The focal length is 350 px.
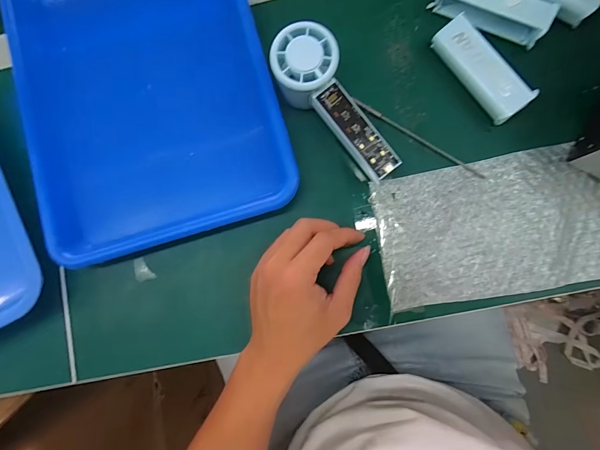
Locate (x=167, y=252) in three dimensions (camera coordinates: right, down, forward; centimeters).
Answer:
(-13.5, 2.8, 36.1)

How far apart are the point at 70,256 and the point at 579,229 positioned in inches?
18.51

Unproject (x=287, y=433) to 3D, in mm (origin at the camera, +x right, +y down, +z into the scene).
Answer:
(-15, 260, 443)

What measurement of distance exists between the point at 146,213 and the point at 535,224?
392 millimetres

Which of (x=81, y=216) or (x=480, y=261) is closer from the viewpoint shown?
(x=480, y=261)

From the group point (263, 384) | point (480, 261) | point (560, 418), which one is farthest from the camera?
point (560, 418)

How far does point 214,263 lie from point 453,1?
1.132 feet

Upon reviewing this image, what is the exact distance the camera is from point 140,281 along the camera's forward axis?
0.355m

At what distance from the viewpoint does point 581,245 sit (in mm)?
315

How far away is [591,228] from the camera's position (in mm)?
317

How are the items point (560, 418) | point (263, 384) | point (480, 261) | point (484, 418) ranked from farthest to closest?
point (560, 418), point (484, 418), point (480, 261), point (263, 384)

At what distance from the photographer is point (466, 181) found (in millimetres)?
330

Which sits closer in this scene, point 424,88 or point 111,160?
point 424,88

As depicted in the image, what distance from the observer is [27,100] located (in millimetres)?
359

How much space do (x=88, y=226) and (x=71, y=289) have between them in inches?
2.64

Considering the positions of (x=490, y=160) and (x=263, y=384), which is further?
(x=490, y=160)

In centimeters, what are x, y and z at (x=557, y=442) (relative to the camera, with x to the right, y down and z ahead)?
(69.0, 58.3, 94.8)

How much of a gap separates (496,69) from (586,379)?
1046 millimetres

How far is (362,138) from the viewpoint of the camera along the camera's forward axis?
314mm

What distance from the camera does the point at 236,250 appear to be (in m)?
0.348

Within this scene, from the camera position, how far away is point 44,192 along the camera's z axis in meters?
0.350

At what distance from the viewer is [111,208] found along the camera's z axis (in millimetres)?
384

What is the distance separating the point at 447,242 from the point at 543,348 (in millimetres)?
892
